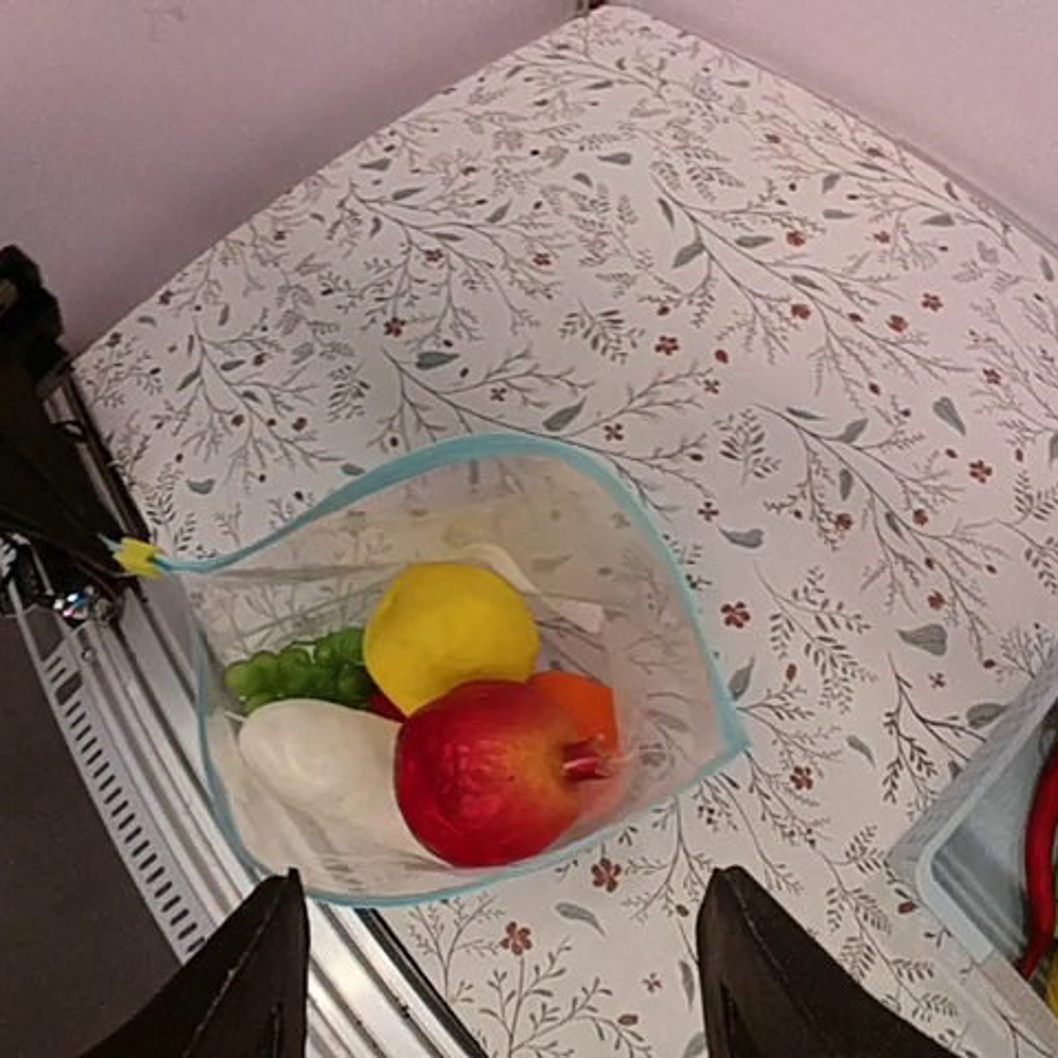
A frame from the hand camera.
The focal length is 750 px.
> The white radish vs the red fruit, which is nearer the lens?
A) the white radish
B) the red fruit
B
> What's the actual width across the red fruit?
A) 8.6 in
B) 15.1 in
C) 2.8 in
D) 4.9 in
C
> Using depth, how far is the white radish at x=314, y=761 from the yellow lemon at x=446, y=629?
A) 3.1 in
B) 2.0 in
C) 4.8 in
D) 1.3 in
A
